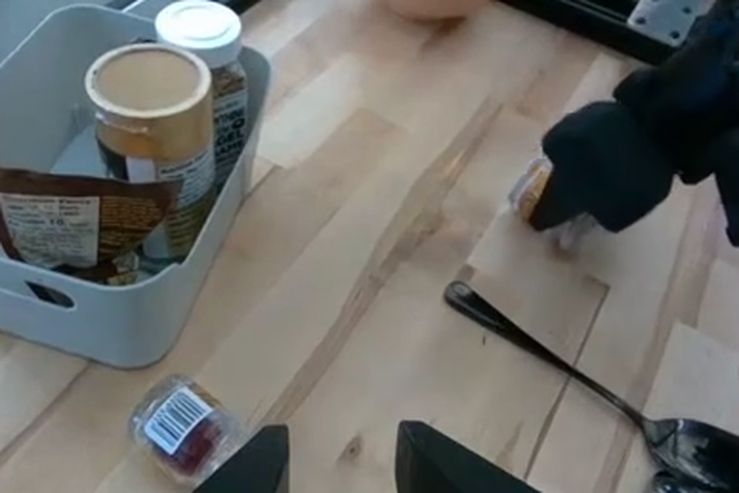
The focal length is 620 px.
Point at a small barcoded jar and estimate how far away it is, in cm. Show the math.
Pixel: (182, 427)
Opposite edges: (155, 458), (215, 398)
Size in pixels = √((215 - 155)² + (458 - 398)²) = 85 px
True size ≈ 3.8 cm
Depth = focal length × true size / size in pixels = 620 × 3.8 / 85 = 27.7 cm
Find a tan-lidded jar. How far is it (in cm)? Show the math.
Pixel: (149, 79)
Opposite edges: (101, 154), (210, 149)
Size in pixels = √((210 - 101)² + (154 - 149)²) = 109 px
True size ≈ 5.2 cm
Depth = focal length × true size / size in pixels = 620 × 5.2 / 109 = 29.6 cm
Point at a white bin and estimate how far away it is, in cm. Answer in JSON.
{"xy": [21, 123], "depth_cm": 35.9}
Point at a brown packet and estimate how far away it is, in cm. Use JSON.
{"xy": [73, 220], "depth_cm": 27.0}
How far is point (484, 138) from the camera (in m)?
0.469
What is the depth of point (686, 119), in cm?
29.3
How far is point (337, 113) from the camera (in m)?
0.467
